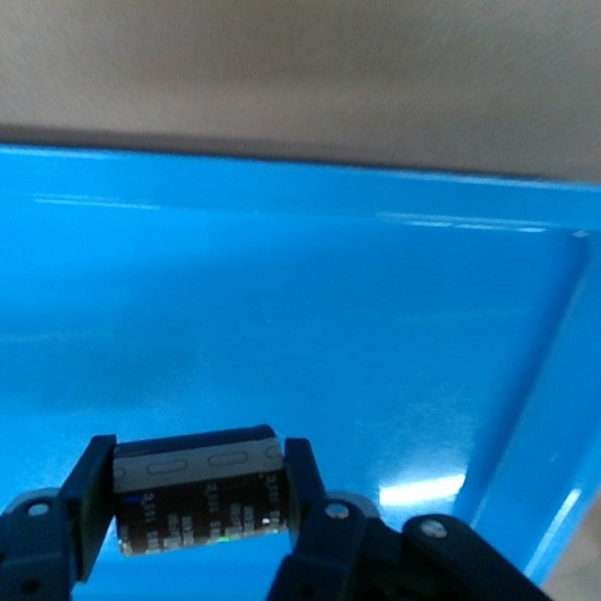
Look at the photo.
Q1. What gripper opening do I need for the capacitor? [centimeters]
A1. The capacitor: about 2.8cm.

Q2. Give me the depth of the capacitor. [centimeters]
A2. I'd say 13.6cm.

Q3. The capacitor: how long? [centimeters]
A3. 4.6cm.

